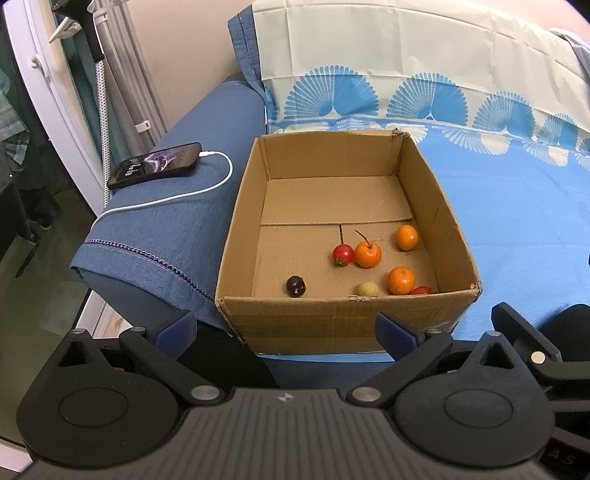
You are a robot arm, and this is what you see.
In terms of distance from the camera, by what margin does the stemmed orange fruit at (368, 254) exceed the cardboard box at (347, 321) (metres)? ~0.097 meters
From where this photo was taken, how far away is the blue armrest at (173, 229) (metres)? ~0.328 meters
Which is farther away in this picture, the spot at (188, 280) or the spot at (417, 344)? the spot at (188, 280)
